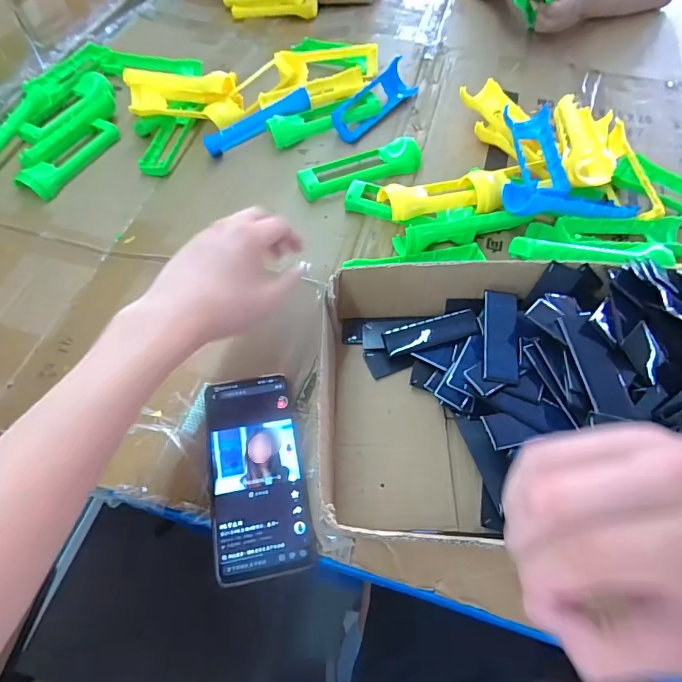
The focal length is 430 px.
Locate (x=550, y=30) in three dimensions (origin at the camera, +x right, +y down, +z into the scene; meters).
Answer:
(0.353, -0.525, 0.730)

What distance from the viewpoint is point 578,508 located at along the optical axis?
0.157m

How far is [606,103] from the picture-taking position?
0.657 m

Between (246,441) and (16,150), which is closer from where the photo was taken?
(246,441)

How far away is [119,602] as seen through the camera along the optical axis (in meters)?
1.038

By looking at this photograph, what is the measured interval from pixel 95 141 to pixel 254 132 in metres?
0.239

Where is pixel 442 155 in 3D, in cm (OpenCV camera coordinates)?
(13.9, -25.3, 58.9)

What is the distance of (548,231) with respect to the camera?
485mm

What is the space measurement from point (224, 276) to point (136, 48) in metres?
0.711

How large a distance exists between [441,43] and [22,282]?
0.732 metres

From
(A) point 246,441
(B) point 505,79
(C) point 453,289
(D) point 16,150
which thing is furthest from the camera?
(B) point 505,79

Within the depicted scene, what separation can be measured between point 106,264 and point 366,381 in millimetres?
365

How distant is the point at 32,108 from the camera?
0.640 meters

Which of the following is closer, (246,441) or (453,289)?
(246,441)

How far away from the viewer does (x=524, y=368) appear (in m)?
0.364

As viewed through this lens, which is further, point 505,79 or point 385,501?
point 505,79

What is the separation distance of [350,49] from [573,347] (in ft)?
1.883

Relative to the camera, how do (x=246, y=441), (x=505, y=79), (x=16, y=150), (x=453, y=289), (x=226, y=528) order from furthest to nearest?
(x=505, y=79)
(x=16, y=150)
(x=453, y=289)
(x=246, y=441)
(x=226, y=528)

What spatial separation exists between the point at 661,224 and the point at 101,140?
2.488 ft

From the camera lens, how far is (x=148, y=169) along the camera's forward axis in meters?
0.611

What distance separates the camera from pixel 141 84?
2.084 ft

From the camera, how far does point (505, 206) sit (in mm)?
479

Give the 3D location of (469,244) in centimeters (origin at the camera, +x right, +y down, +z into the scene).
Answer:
(14.5, -10.9, 48.7)
